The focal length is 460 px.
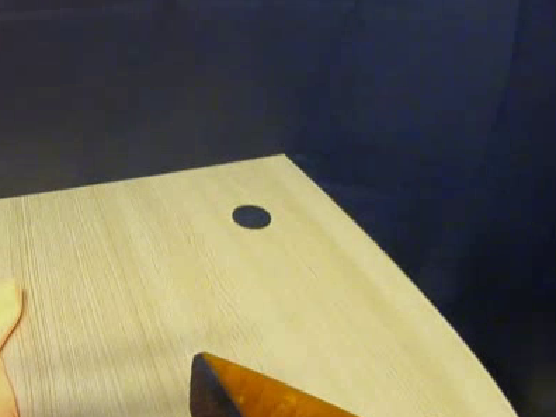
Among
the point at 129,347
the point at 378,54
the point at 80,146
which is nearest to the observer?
the point at 129,347

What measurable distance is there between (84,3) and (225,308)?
16.07 inches

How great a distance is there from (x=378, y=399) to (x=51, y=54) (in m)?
0.549

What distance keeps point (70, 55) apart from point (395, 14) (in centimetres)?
50.6

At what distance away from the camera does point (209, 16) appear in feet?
1.674

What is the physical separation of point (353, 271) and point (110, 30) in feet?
1.428

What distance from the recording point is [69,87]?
0.482 meters

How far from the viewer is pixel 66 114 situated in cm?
50.7

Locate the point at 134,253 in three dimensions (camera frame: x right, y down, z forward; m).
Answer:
(-0.169, 0.062, 0.514)

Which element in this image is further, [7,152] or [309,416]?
[7,152]

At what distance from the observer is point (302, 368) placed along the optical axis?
0.419 m

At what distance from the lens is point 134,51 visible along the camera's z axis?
0.492 metres

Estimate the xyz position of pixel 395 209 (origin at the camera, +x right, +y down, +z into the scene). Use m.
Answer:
(0.248, 0.007, 0.909)

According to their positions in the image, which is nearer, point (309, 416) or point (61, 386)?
point (309, 416)

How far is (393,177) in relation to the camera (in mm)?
909

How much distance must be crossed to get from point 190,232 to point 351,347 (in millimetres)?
263

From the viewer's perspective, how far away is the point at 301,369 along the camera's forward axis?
0.418m

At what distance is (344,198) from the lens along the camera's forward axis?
886 mm

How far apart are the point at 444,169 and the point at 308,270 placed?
57.3 centimetres

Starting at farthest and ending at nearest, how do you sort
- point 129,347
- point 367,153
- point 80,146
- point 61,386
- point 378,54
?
1. point 367,153
2. point 378,54
3. point 80,146
4. point 129,347
5. point 61,386

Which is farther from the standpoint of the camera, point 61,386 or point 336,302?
point 336,302

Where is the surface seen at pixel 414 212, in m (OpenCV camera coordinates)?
(0.302, 0.014, 0.939)

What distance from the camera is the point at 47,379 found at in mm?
339
